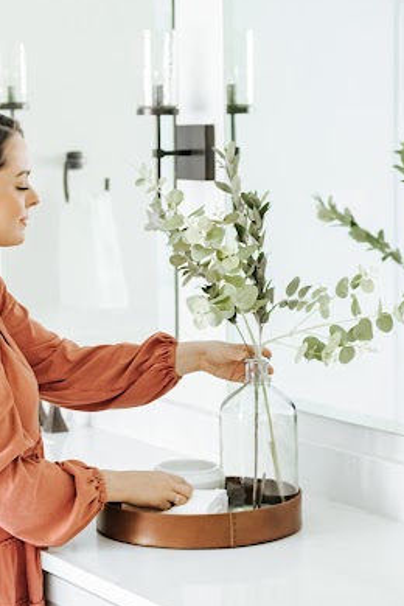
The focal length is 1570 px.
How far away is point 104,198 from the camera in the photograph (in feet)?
10.7

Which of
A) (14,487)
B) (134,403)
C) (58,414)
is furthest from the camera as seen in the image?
(58,414)

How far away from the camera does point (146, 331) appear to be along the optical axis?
313 cm

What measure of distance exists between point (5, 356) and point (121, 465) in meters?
0.62

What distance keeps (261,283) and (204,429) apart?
2.07ft

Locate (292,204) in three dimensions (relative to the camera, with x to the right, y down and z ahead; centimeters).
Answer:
(16, -17, 271)

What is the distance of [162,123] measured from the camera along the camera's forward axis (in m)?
3.02

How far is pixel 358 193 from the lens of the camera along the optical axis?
2.56 meters

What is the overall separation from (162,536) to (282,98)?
0.82m

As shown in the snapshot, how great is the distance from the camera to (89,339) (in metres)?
3.35

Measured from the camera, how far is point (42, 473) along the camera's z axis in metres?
2.27

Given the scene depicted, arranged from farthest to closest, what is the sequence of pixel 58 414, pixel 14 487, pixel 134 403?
1. pixel 58 414
2. pixel 134 403
3. pixel 14 487

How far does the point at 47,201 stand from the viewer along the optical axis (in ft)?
11.2

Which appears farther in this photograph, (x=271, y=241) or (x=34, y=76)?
(x=34, y=76)

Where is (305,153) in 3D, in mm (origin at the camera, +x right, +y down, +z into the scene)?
(175, -255, 2680)

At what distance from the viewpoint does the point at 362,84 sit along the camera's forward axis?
8.32ft

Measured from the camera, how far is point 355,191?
257 centimetres

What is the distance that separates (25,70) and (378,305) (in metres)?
1.26

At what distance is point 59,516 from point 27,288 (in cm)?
133

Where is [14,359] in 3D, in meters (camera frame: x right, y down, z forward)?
(-0.28, 0.09, 2.37)

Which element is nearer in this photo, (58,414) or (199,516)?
(199,516)

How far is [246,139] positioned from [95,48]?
0.56 m

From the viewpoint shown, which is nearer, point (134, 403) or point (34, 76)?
point (134, 403)
